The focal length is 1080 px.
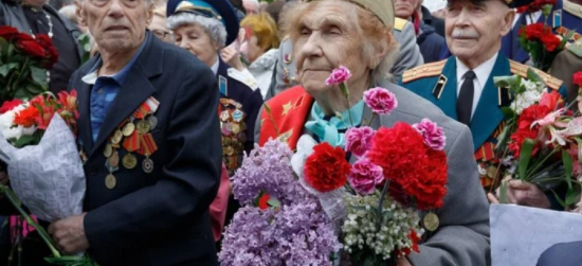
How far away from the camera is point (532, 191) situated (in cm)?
487

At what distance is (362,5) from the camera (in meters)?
3.97

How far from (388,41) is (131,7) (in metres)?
1.12

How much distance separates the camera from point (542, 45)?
636 centimetres

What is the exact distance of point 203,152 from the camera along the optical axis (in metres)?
4.23

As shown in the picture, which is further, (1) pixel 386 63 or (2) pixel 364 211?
(1) pixel 386 63

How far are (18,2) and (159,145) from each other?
3509 millimetres

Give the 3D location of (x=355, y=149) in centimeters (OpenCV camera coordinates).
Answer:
(20, 5, 335)

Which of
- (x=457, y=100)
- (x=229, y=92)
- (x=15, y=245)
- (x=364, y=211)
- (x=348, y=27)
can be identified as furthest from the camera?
(x=229, y=92)

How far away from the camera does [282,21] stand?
439 centimetres

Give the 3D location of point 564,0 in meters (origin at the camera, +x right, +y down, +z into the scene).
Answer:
(1.89, -0.91, 7.47)

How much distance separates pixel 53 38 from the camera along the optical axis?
7.66 metres

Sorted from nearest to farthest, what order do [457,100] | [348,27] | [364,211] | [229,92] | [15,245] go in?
[364,211] < [348,27] < [15,245] < [457,100] < [229,92]

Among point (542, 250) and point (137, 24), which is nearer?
point (542, 250)

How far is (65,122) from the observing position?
14.3 feet

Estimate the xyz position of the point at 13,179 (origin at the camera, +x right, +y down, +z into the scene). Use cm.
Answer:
(-109, 18, 426)

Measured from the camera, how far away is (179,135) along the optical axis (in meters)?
4.24

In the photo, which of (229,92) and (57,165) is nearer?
(57,165)

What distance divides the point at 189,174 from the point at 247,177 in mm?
808

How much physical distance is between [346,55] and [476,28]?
186 centimetres

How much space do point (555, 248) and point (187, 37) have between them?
431cm

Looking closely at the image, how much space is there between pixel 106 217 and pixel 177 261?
1.13 feet

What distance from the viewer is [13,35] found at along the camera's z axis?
476 centimetres
